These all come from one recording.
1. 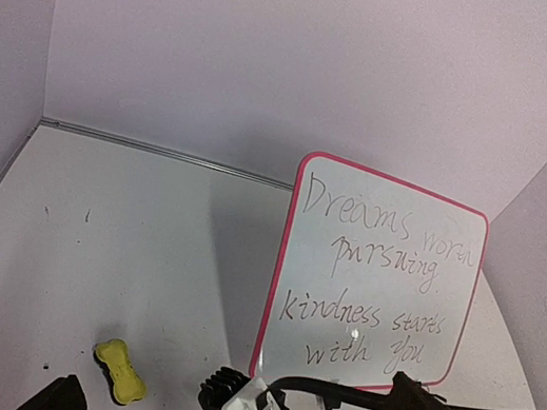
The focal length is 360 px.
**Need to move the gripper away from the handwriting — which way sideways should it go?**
left

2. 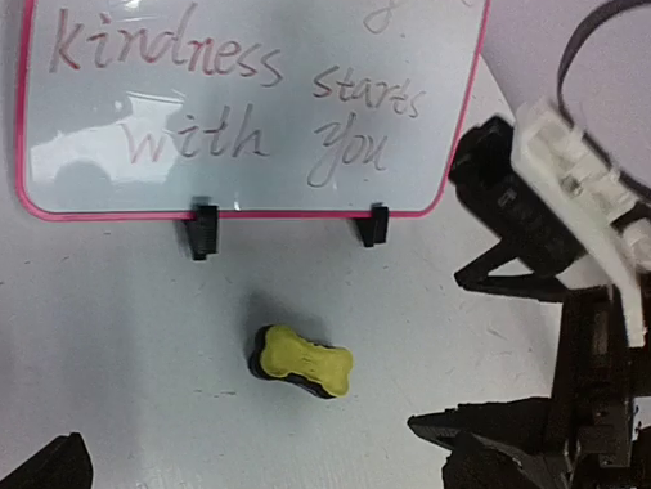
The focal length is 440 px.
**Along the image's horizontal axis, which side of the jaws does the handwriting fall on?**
left

